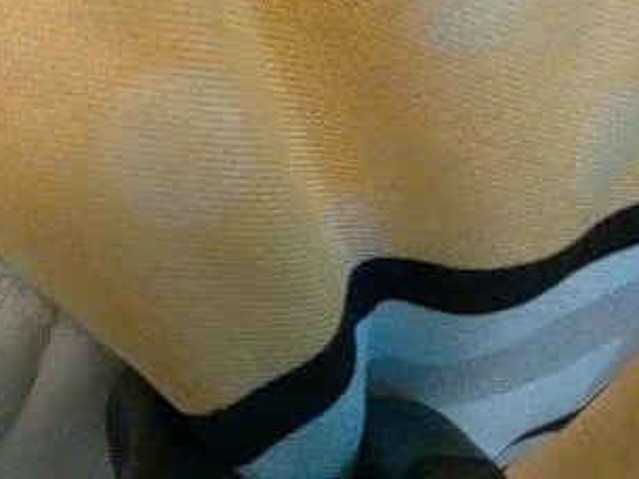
Question: What's the camera's distance to the spot at pixel [91, 240]?
Answer: Looks like 6.5 cm.

Question: What's the z-distance of the spot at pixel [576, 320] from the camera?
Answer: Its depth is about 10.1 cm.

Question: Estimate the distance between the camera and the spot at pixel [566, 345].
Answer: Roughly 10.4 cm.

Question: the spot at pixel [284, 13] vs the spot at pixel [66, 385], which is further away
Answer: The spot at pixel [66, 385] is farther.

Question: How far does the spot at pixel [57, 448] lie from the point of view of this shot?
Answer: 9.5 cm.

Question: Next, the distance between the spot at pixel [57, 448] and the spot at pixel [91, 240].
Answer: ~4.1 cm

Question: How far away from the viewer does the spot at pixel [238, 143] sit?
Answer: The depth is 6.3 cm.

